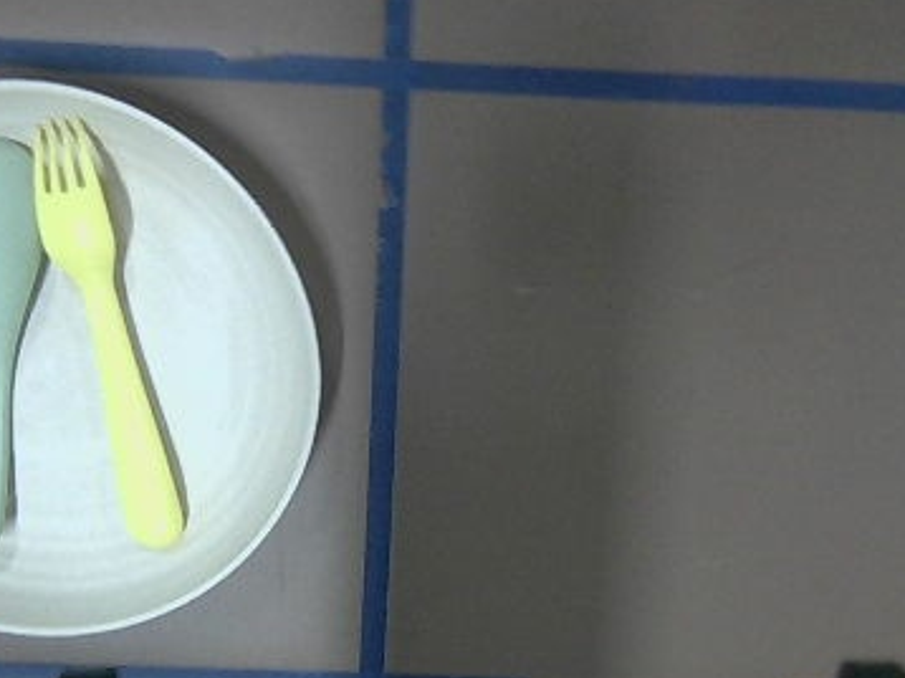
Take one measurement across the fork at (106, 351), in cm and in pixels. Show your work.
Actual size ≈ 15.9 cm
Edges: (51, 120), (153, 548)
Size in the image = √((153 − 51)² + (548 − 120)²) = 440 px
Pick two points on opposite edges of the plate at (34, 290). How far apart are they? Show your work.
Actual size ≈ 20.5 cm
Edges: (34, 82), (34, 633)
Size in the image = 633 − 82 = 551 px
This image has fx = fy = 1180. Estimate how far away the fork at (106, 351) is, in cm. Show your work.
Depth = focal length × actual size ÷ size in the image = 1180 × 15.9 ÷ 440 = 42.6 cm
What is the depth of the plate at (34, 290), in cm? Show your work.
Depth = focal length × actual size ÷ size in the image = 1180 × 20.5 ÷ 551 = 43.9 cm
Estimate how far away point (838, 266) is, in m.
0.436
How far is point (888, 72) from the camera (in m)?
0.418
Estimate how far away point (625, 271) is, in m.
0.436
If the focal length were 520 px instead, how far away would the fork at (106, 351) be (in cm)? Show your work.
Depth = focal length × actual size ÷ size in the image = 520 × 15.9 ÷ 440 = 18.8 cm
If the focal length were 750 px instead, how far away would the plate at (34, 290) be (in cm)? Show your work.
Depth = focal length × actual size ÷ size in the image = 750 × 20.5 ÷ 551 = 27.9 cm
